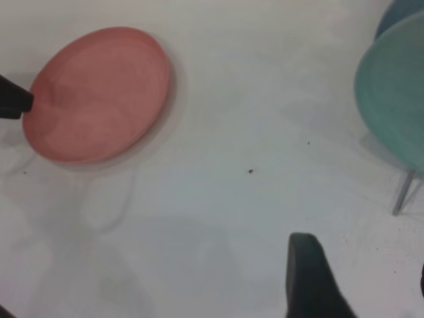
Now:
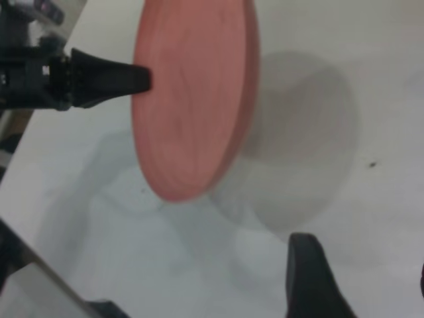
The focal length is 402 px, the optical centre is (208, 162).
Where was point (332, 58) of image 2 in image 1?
[229, 79]
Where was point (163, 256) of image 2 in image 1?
[45, 236]
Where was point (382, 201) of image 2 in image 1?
[254, 201]
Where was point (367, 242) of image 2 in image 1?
[239, 232]
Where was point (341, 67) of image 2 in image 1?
[235, 88]
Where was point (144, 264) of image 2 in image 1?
[20, 244]
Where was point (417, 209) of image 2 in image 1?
[279, 210]
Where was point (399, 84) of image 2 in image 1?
[278, 111]
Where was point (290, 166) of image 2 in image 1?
[183, 164]
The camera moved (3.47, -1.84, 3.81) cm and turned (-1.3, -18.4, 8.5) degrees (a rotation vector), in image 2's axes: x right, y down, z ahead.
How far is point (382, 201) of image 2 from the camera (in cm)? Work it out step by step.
Match in image 1: (254, 201)
Lens distortion: small
With the camera's turn undone = (254, 201) rotated by (1.3, 18.4, -8.5) degrees = (399, 177)
Disparity in y = 177 - 201 = -24 px
Pixels from centre = 177 - 162 = 15 px
Depth = (focal length × move down - pixels from centre × move ahead) / disparity = (402 × (-1.84) - 15 × 3.81) / (-24) = (-739.68 - 57.15) / (-24) = -796.83 / (-24) = 33.2 cm
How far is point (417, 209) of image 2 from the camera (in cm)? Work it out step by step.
Match in image 1: (279, 210)
Lens distortion: small
With the camera's turn undone = (279, 210) rotated by (1.3, 18.4, -8.5) degrees = (431, 183)
Disparity in y = 183 - 209 = -26 px
Pixels from centre = 183 - 162 = 21 px
Depth = (focal length × move down - pixels from centre × move ahead) / disparity = (402 × (-1.84) - 21 × 3.81) / (-26) = (-739.68 - 80.01) / (-26) = -819.69 / (-26) = 31.5 cm
